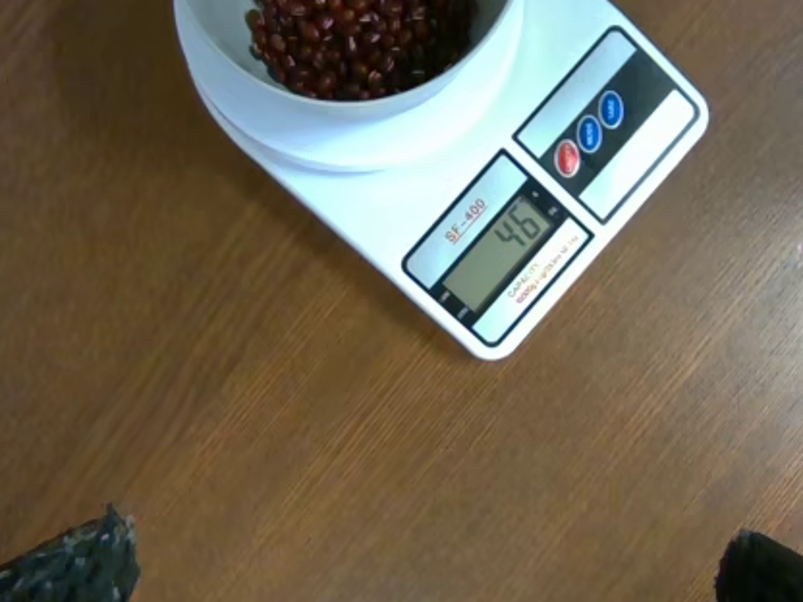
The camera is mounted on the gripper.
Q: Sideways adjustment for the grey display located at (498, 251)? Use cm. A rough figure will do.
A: right: 3 centimeters
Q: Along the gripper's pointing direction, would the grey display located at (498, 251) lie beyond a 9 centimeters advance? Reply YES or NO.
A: YES
